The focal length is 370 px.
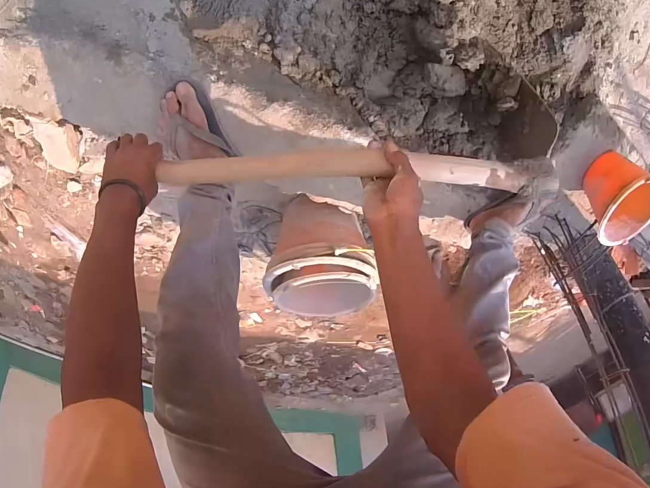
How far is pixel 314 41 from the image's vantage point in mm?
685

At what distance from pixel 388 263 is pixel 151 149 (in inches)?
13.94

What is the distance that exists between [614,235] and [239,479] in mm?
1045

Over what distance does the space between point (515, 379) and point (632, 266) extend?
1.136 m

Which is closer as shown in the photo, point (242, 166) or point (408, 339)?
point (408, 339)

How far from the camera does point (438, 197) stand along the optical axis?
33.83 inches

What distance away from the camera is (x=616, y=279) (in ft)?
3.947

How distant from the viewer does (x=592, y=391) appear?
2.820 metres

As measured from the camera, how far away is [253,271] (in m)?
1.287

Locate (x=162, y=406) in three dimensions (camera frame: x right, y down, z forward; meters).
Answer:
(-0.195, 0.201, 0.382)

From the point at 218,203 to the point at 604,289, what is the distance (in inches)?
58.04

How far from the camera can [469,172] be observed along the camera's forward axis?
1.568 feet

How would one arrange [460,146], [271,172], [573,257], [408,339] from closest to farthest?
[408,339]
[271,172]
[460,146]
[573,257]

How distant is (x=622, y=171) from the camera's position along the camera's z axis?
0.667 m

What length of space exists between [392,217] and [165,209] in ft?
2.531

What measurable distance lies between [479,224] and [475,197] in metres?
0.069

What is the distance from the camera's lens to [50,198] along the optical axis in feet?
3.069

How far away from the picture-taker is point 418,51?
0.671 meters

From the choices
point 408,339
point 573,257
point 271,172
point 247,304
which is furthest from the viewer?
point 247,304

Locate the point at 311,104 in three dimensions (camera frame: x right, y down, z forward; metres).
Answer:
(-0.028, -0.283, 0.711)

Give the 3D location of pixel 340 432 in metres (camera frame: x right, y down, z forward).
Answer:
(0.110, 1.418, 2.489)

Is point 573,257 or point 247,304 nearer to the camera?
point 573,257

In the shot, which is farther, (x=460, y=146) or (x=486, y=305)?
(x=460, y=146)
